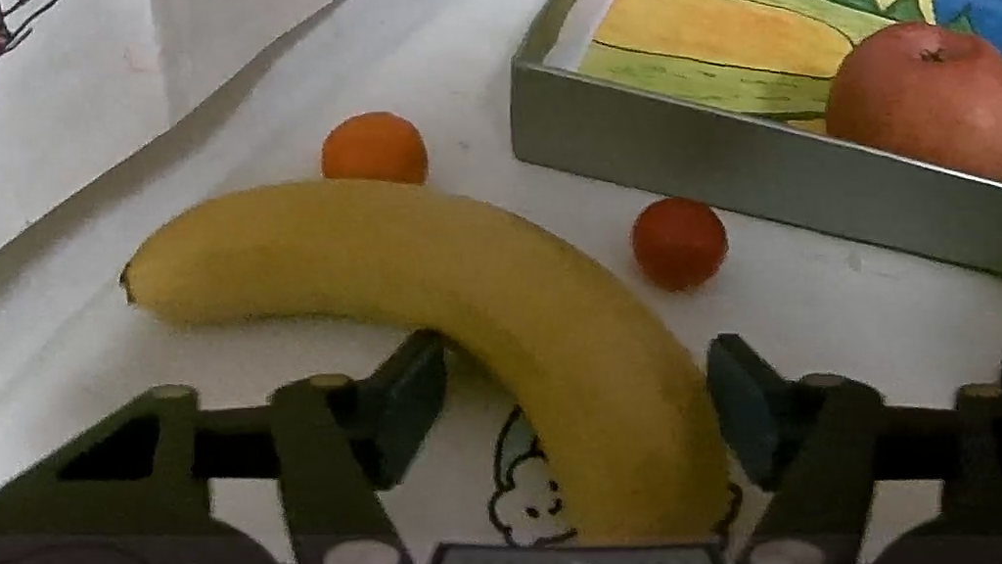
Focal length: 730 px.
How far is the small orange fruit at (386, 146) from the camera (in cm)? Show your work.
True size ≈ 3.1 cm
Edges: (323, 143), (426, 149)
Size in the image = sqrt((426 - 323)^2 + (149 - 143)^2) = 103 px
Distance from the camera = focal length * true size / size in the image = 730 * 3.1 / 103 = 22.0 cm
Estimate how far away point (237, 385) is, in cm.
15.5
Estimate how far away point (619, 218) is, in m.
0.221
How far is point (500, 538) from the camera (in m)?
0.138
